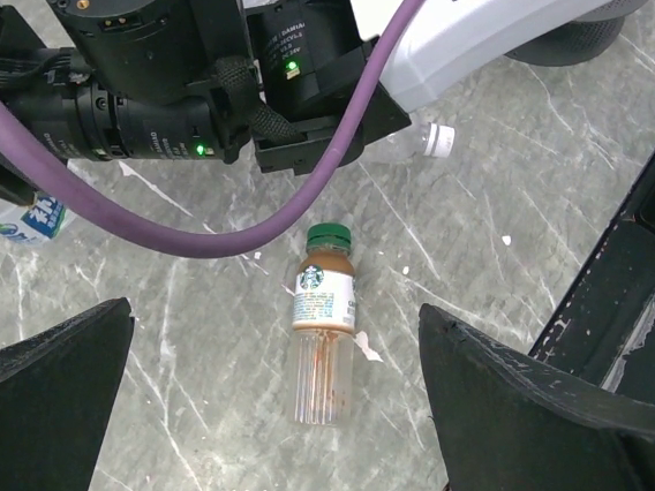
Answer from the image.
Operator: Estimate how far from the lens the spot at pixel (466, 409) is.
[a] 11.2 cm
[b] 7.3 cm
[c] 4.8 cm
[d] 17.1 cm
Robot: a
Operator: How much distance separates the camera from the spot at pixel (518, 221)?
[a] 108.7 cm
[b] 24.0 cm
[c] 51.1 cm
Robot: c
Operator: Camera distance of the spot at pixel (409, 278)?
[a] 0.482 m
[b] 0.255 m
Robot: a
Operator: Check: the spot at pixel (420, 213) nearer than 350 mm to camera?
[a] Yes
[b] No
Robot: b
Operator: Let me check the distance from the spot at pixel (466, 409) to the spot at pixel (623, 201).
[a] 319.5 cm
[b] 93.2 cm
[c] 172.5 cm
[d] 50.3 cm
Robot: d
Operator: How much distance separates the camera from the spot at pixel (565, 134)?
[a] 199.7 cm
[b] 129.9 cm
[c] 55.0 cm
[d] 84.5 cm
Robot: c
